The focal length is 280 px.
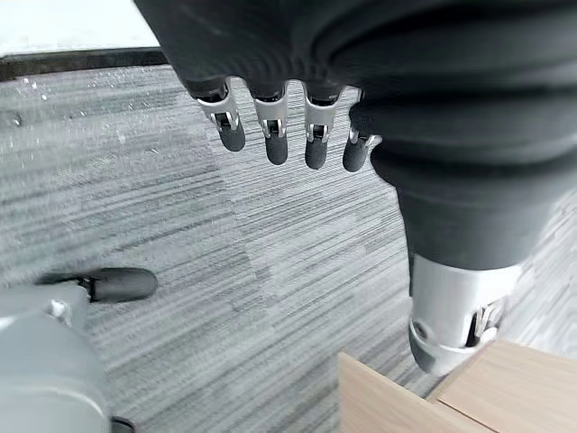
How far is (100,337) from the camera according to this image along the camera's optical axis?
0.506 meters

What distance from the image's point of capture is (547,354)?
3.104 ft

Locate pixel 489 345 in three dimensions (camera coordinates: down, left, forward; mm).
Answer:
(428, -735, 1075)

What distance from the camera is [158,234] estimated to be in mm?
548

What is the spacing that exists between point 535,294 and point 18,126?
1912 mm

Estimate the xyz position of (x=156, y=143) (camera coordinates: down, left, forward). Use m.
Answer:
(-0.170, 0.268, 0.546)

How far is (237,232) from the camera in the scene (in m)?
0.626

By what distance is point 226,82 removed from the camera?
11.8cm

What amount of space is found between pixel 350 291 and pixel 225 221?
0.400 metres

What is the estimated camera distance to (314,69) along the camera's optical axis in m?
0.068

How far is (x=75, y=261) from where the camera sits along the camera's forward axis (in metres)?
0.485

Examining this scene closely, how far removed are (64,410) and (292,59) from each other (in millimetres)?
298

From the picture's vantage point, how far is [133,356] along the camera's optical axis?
1.748ft

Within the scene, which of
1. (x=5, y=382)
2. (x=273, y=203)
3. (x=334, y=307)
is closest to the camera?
(x=5, y=382)

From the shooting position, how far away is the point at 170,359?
563 millimetres

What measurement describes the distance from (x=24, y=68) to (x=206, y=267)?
1.447ft

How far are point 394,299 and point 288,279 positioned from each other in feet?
1.265

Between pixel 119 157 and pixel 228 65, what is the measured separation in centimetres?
54.3

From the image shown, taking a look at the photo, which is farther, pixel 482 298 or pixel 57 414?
pixel 57 414

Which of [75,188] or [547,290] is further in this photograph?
[547,290]

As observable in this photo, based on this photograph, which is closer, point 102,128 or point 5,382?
point 5,382

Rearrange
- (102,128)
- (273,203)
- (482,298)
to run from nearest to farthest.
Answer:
1. (482,298)
2. (102,128)
3. (273,203)

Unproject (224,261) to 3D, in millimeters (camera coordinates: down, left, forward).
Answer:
(63, 153, 613)
